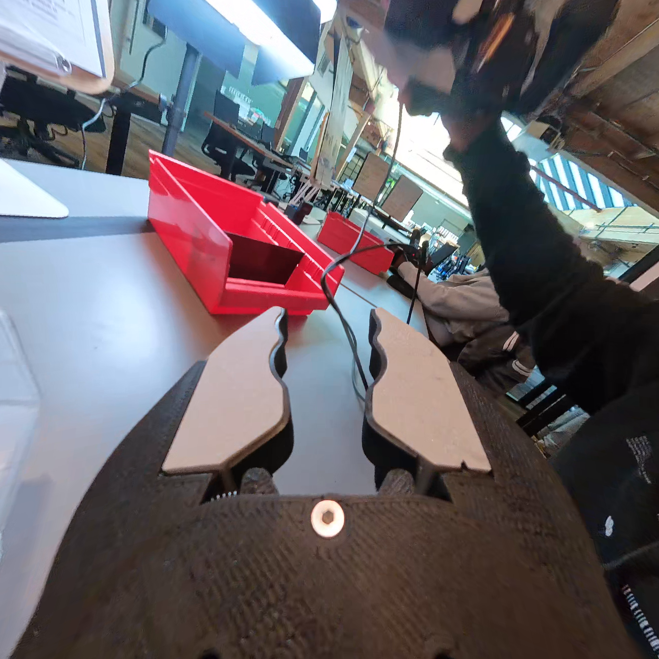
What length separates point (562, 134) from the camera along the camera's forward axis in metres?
3.620

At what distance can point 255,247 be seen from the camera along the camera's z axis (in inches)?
16.90

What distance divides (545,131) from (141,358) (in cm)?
513.7

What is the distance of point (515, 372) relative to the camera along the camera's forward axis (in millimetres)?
984

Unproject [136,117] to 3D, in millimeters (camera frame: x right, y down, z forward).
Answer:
(-3117, -3423, 4472)

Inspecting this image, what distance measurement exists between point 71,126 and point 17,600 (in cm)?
245.1

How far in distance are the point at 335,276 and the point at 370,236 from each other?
2.461 feet

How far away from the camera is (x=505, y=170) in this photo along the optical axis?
1.089 ft

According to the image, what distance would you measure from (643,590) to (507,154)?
0.410m

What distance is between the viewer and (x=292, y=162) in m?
3.534

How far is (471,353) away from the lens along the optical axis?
42.24 inches

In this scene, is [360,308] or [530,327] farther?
[360,308]

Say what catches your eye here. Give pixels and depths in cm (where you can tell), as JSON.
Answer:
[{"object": "grey table", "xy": [89, 321], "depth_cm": 25.5}, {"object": "black cable", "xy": [324, 285]}, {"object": "red bin", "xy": [199, 228], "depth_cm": 33.9}]

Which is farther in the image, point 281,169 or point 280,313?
point 281,169

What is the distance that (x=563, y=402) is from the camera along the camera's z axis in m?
0.723

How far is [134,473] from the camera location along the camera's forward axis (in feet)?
0.197

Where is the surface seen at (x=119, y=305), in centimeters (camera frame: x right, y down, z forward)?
(-21.8, -2.4, 28.7)

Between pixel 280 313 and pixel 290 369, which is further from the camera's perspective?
pixel 290 369
